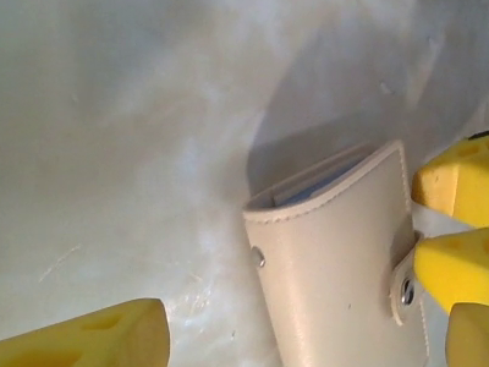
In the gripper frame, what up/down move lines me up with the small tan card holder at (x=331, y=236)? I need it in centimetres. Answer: 2.0 down
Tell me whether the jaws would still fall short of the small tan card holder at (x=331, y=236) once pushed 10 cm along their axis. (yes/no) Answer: no
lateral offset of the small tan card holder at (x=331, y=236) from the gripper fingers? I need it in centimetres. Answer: 0.8 to the right
